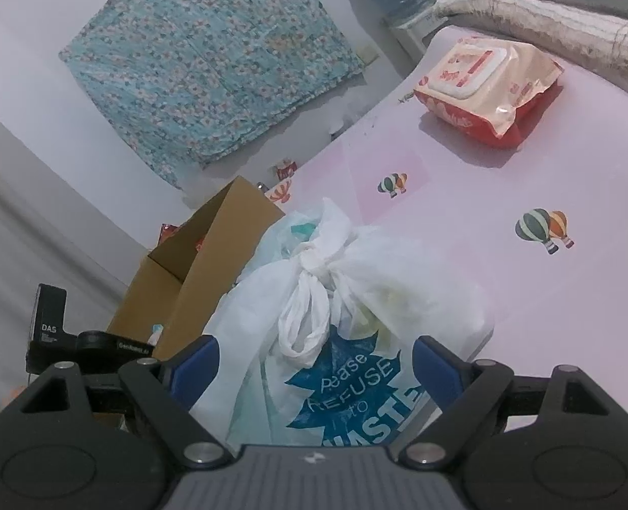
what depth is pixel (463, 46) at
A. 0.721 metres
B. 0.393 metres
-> B
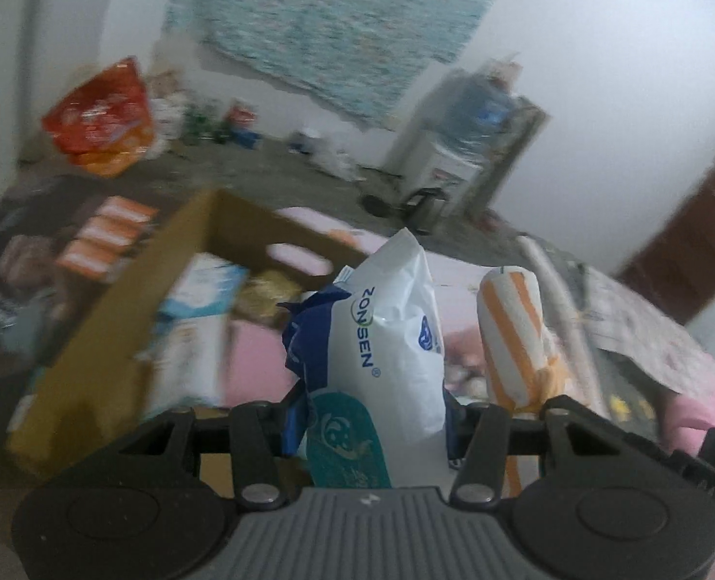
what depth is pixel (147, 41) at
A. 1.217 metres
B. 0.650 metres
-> A
